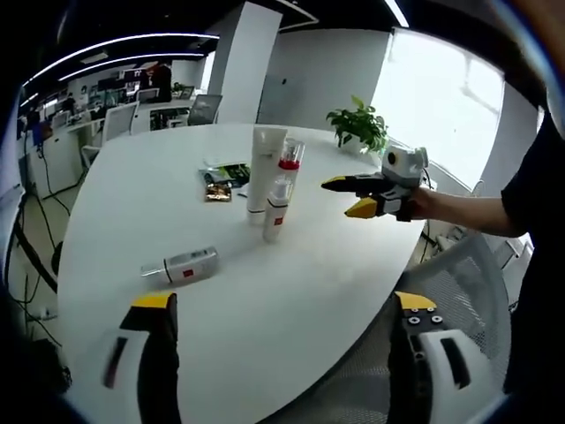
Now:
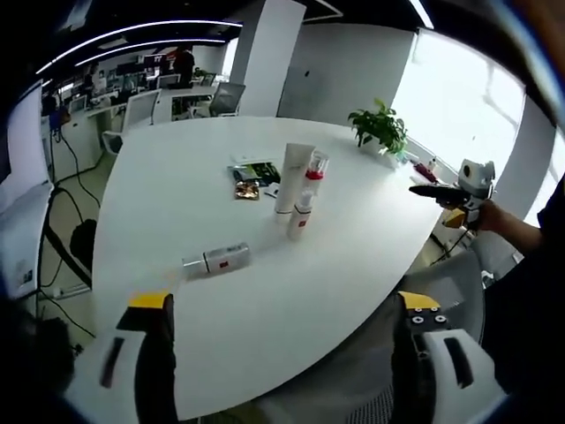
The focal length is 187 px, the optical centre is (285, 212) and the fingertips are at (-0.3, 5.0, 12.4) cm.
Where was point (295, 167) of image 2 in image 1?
[266, 155]
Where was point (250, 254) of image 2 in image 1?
[219, 260]
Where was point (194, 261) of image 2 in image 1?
[154, 271]
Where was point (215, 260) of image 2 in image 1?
[177, 268]
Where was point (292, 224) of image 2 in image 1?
[267, 224]
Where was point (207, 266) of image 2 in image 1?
[168, 275]
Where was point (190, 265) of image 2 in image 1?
[149, 275]
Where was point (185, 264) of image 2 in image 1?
[144, 274]
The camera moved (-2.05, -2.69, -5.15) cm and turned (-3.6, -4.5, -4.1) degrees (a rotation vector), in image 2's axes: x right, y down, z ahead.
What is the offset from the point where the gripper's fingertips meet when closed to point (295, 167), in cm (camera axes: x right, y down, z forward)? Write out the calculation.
Match in image 1: (266, 155)
Lens distortion: small
With the camera's turn undone = (266, 155) rotated by (3.6, 4.5, 4.1) degrees = (285, 141)
Disparity in y = 141 - 167 = -26 px
Pixels from centre = 141 - 212 = -71 px
Depth = (focal length · move down - pixels from centre · move ahead) / disparity = (187 · (-2.69) - (-71) · (-5.15)) / (-26) = (-503.03 - 365.65) / (-26) = -868.68 / (-26) = 33.4 cm
Right of the camera ≈ 1.7 cm
Down from the camera ≈ -8.2 cm
From the fingertips = (right, down, depth) - fingertips = (1.7, -8.2, 33.4) - (-0.3, 5.0, 12.4) = (2.0, -13.2, 21.0) cm
Between the fingers? no
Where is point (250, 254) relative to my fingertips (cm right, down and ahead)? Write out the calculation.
Match in image 1: (219, 260)
Lens distortion: too large to triangulate
Depth by eye ≈ 34.2 cm
Right of the camera ≈ -6.7 cm
Down from the camera ≈ 8.0 cm
From the fingertips = (right, down, depth) - fingertips = (-6.7, 8.0, 34.2) - (-0.3, 5.0, 12.4) = (-6.4, 3.0, 21.8) cm
Between the fingers? no
